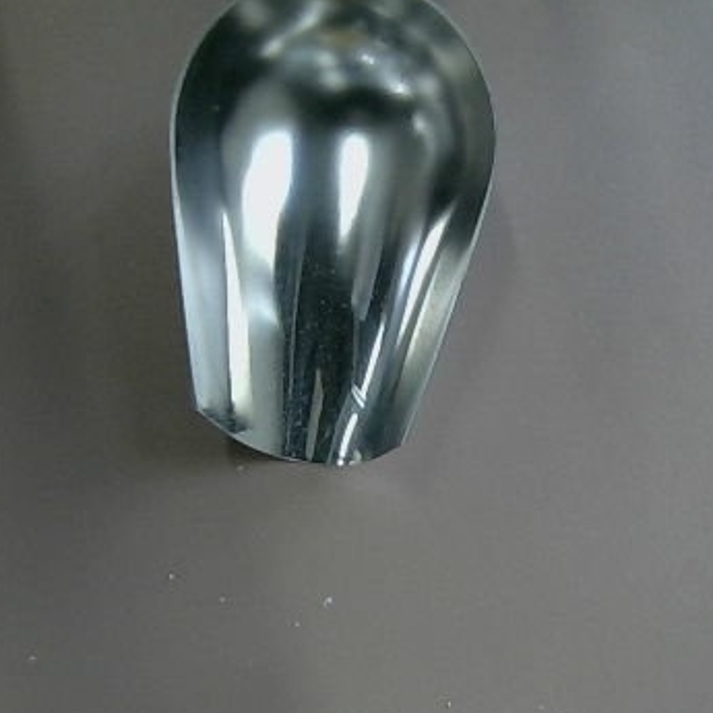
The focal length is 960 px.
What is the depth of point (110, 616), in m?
0.32
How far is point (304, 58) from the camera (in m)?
0.29
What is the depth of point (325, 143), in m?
0.30
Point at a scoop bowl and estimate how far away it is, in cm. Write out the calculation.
Position in the image: (331, 211)
Opposite edges: (176, 224), (480, 224)
Span in pixels = 480 - 176 = 304 px
Actual span ~ 9.2 cm
Distance from the camera = focal length * actual span / span in pixels = 960 * 9.2 / 304 = 29.1 cm
